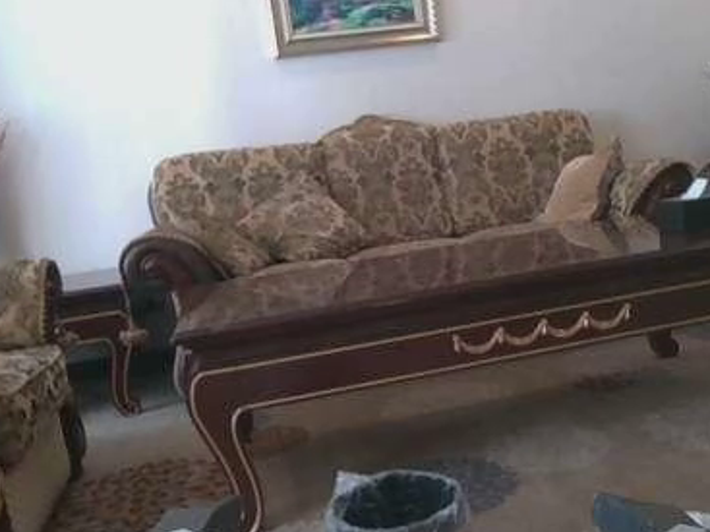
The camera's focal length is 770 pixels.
Point (153, 289) — depth? Answer: 2.78 metres.
How far is point (556, 443) from me, looking through this camera? Answer: 2.02 metres.
Guess how far point (531, 498) is from the lens. Answer: 1.71 metres.
